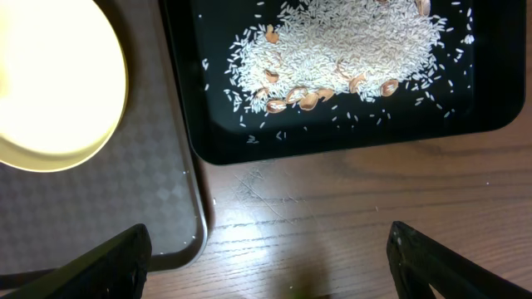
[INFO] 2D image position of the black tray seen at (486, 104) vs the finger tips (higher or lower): higher
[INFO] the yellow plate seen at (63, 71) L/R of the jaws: left
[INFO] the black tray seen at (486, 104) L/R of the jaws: right
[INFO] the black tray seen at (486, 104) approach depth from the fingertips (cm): 17.2
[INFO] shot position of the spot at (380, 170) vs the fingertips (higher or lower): higher
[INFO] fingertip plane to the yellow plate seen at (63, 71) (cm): 20.1
